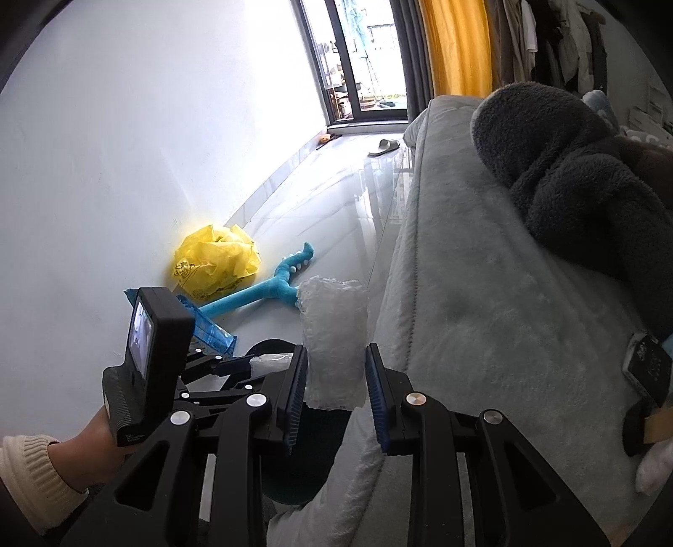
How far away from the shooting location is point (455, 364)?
0.535ft

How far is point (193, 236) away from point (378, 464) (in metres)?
0.981

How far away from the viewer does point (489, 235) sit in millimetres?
235

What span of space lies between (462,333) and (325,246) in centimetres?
83.0

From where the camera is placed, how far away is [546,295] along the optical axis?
0.570ft

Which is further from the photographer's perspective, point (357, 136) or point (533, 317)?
point (357, 136)

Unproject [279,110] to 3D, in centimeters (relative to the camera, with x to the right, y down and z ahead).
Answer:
(-34.9, -107.6, 131.5)

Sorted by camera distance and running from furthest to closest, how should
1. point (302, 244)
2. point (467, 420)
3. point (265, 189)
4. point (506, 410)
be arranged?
point (265, 189) > point (302, 244) > point (506, 410) > point (467, 420)

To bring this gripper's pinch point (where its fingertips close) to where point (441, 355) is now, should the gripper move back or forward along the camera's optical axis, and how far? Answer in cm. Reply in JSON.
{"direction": "forward", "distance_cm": 4.3}

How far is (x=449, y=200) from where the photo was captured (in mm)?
299

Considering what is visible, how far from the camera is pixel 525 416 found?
11.8cm

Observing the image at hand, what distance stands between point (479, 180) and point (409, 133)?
90.9 centimetres

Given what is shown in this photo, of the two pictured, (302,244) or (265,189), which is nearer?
(302,244)

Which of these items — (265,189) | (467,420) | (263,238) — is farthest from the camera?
(265,189)

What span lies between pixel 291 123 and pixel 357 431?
5.815 feet

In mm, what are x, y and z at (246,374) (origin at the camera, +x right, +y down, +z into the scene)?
(-101, 103, 270)

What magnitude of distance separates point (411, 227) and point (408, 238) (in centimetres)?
2.3

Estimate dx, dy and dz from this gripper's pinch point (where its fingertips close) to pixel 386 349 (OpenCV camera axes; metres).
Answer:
(0.041, 0.017, 0.074)

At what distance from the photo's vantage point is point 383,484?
0.121 metres

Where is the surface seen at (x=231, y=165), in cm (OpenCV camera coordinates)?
(-49.7, -56.7, 107.0)

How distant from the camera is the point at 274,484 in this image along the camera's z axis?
0.260 m

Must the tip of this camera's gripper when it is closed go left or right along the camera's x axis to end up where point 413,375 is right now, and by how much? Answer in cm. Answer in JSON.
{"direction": "right", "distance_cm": 5.5}

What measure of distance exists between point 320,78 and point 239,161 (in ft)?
4.067

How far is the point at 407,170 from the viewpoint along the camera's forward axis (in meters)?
1.255

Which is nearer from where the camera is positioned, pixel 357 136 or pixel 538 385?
pixel 538 385

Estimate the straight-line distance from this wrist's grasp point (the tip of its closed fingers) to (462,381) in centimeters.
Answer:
9.3

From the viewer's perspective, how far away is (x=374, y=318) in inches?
28.45
